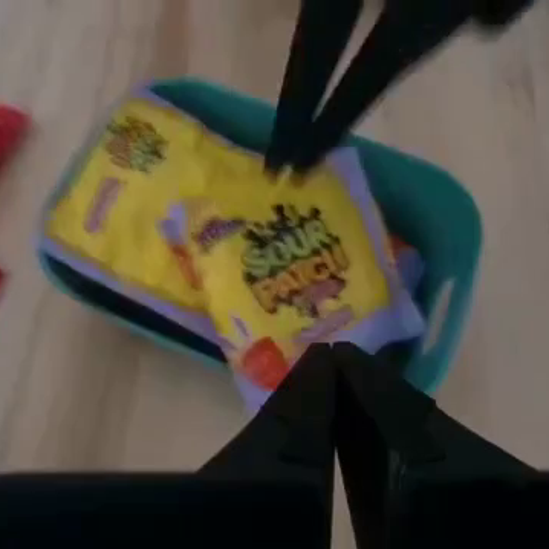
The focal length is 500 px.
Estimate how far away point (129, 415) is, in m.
0.21
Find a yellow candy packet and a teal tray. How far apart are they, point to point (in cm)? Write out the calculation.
Yellow candy packet: pixel (285, 239), depth: about 18.3 cm
Teal tray: pixel (432, 214), depth: about 19.9 cm
Offset across the image: about 6.0 cm
Depth offset = 19.9 - 18.3 = 1.6 cm
Straight-line distance = sqrt(offset across the image^2 + depth offset^2) = sqrt(6.0^2 + 1.6^2) = 6.2 cm
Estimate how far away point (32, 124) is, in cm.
26.5
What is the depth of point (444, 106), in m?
0.28
